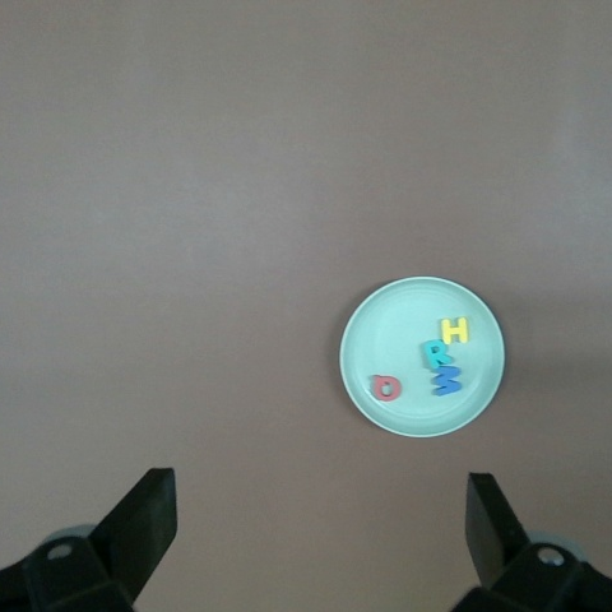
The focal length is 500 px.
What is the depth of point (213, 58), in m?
0.59
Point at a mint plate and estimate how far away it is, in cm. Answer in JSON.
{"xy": [381, 335], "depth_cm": 62.2}
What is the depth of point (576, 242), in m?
0.61
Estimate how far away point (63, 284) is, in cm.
62.5
